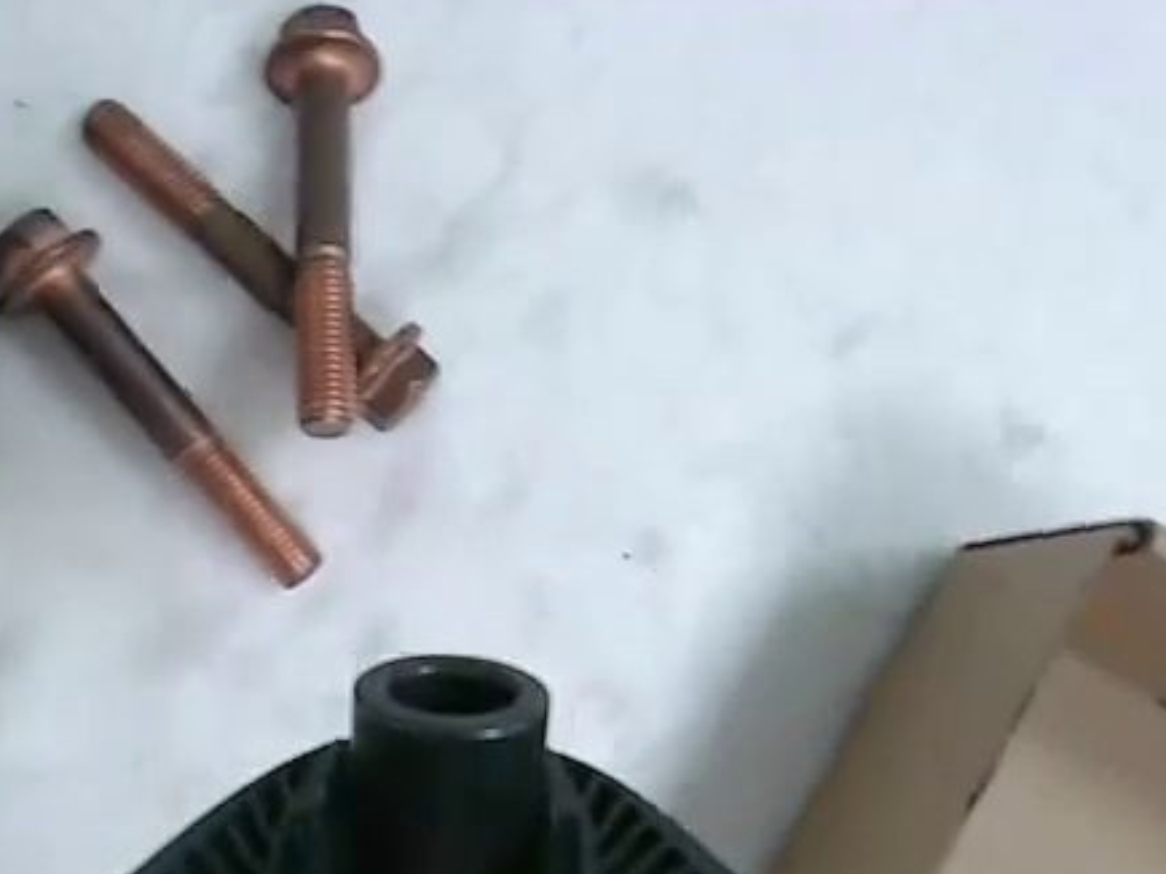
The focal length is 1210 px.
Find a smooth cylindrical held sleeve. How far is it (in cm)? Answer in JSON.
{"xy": [448, 867], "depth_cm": 11.7}
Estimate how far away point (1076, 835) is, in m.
0.244
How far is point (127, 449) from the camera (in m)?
0.210
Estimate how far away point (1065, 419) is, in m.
0.249
